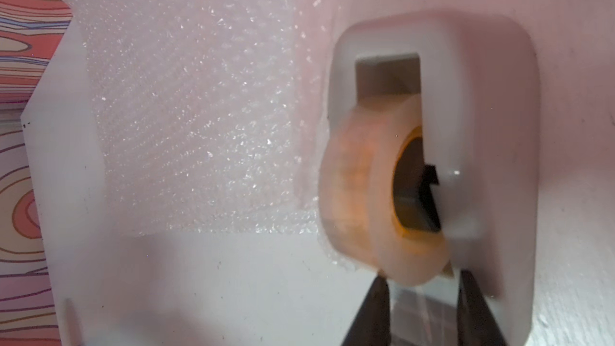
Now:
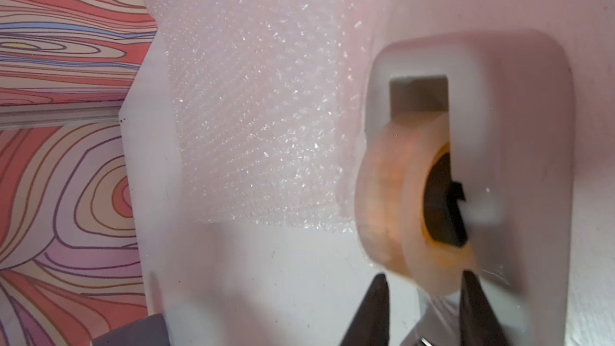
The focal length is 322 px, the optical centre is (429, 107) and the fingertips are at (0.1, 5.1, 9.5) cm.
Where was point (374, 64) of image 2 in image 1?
[337, 46]
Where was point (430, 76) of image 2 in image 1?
[401, 55]
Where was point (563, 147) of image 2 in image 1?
[530, 130]
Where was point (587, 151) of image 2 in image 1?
[551, 134]
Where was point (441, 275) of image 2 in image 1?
[412, 265]
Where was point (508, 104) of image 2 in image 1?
[481, 84]
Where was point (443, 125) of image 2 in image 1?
[413, 107]
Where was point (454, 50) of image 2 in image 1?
[426, 27]
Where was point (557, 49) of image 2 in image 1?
[523, 33]
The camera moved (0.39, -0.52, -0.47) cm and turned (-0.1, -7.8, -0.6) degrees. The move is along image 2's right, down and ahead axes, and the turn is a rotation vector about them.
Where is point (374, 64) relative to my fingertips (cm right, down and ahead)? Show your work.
In image 1: (337, 46)
Lens distortion: small
Corrected for the turn = (337, 46) rotated by (0.1, 7.8, 0.6) degrees = (384, 46)
Parallax in y = 46 - 64 = -18 px
Pixels from centre = 46 - 107 = -61 px
Depth = (focal length · move down - pixels from centre · move ahead) / parallax = (322 · (-0.52) - (-61) · (-0.47)) / (-18) = (-167.44 - 28.67) / (-18) = -196.11 / (-18) = 10.9 cm
Right of the camera ≈ -1.8 cm
Down from the camera ≈ -1.3 cm
Offset = (right, down, depth) - fingertips = (-1.8, -1.3, 10.9) - (0.1, 5.1, 9.5) = (-1.9, -6.4, 1.4) cm
Between the fingers? no
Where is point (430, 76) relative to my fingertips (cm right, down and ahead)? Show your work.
In image 1: (401, 55)
Lens distortion: small
Corrected for the turn = (401, 55) rotated by (0.1, 7.8, 0.6) degrees = (445, 54)
Parallax in y = 54 - 76 = -22 px
Pixels from centre = 54 - 107 = -53 px
Depth = (focal length · move down - pixels from centre · move ahead) / parallax = (322 · (-0.52) - (-53) · (-0.47)) / (-22) = (-167.44 - 24.91) / (-22) = -192.35 / (-22) = 8.7 cm
Right of the camera = (x - centre x) · depth / focal length = (430 - 429) · 8.7 / 322 = 0.0 cm
Down from the camera = (y - centre y) · depth / focal length = (76 - 107) · 8.7 / 322 = -0.8 cm
Offset = (right, down, depth) - fingertips = (0.0, -0.8, 8.7) - (0.1, 5.1, 9.5) = (-0.1, -5.9, -0.8) cm
Between the fingers? no
